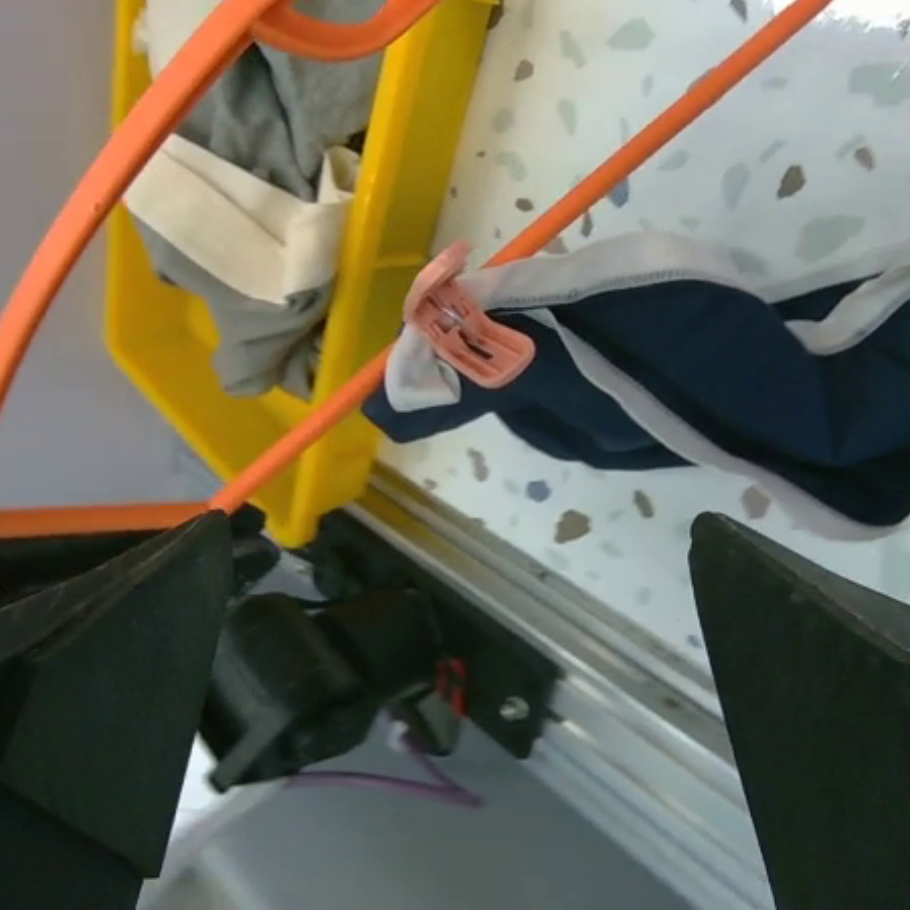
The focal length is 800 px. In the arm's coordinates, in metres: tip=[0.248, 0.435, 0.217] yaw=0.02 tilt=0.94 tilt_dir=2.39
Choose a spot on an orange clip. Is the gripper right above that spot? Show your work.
Orange clip: pixel (488, 352)
Going straight down, the gripper lands at: (771, 410)
Offset right in the image ≈ -0.036 m
Offset up in the image ≈ 0.024 m
Image right, in the arm's axes = (cos(yaw), sin(yaw)) = (cos(0.02), sin(0.02)) = (1.000, 0.020)
Image up, in the arm's axes = (-sin(yaw), cos(yaw)) = (-0.020, 1.000)
Move = offset right * image right + offset up * image up = -0.036 * (1.000, 0.020) + 0.024 * (-0.020, 1.000) = (-0.036, 0.023) m
Target = tip + move = (0.248, 0.435) + (-0.036, 0.023) = (0.212, 0.458) m
Distance to move = sqrt((-0.036)^2 + 0.023^2) = 0.043 m
Lined up (within 0.02 m)? 0.043 >= 0.02, so no
